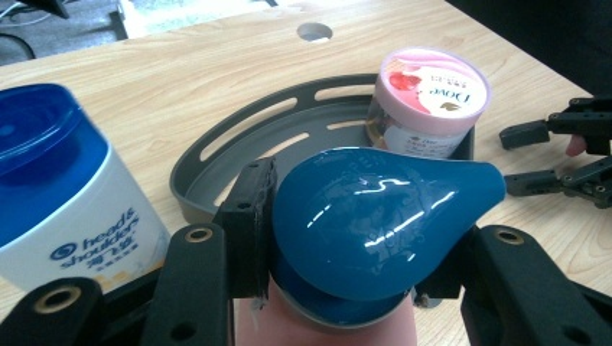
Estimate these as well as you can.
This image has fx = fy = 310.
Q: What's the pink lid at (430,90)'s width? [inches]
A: 3.5 in.
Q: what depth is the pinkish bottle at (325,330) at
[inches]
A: 3.5 in.
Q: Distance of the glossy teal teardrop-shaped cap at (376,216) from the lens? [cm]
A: 7.1 cm.
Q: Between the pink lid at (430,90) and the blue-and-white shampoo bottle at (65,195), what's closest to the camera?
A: The blue-and-white shampoo bottle.
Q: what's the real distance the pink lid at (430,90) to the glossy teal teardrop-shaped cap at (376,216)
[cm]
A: 22.6 cm.
